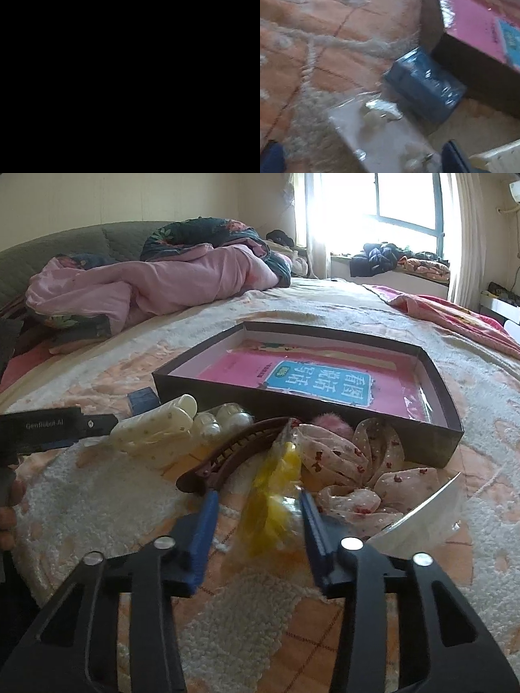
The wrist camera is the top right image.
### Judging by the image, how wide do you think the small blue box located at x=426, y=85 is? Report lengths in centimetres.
4.2 centimetres

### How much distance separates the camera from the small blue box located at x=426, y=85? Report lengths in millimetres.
139 millimetres

